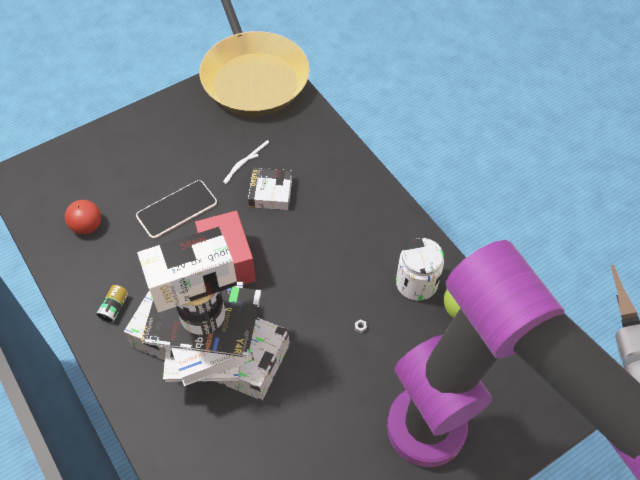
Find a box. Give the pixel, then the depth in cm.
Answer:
(270, 188), 150.3 cm

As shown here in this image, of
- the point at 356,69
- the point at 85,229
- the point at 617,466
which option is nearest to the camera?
the point at 85,229

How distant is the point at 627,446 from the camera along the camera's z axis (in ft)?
2.956

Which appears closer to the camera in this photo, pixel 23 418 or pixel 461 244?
pixel 23 418

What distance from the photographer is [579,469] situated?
2114 millimetres

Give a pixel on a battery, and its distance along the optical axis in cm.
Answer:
[112,303], 136.1 cm

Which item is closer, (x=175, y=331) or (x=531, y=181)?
(x=175, y=331)

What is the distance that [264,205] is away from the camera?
1503 mm

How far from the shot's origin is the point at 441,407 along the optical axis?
1.048m

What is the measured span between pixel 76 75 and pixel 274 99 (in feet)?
5.049

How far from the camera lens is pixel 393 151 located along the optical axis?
107.13 inches

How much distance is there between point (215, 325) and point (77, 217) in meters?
0.401

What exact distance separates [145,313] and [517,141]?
1.824m

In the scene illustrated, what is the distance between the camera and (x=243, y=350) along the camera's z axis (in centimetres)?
121.6

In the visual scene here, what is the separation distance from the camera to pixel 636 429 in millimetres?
887

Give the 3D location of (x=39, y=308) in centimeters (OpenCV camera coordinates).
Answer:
(-87.9, 21.5, 237.5)

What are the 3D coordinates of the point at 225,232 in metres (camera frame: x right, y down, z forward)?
(-0.172, -0.014, 1.381)

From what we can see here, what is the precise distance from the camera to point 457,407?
1.039 metres

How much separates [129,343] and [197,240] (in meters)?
0.332
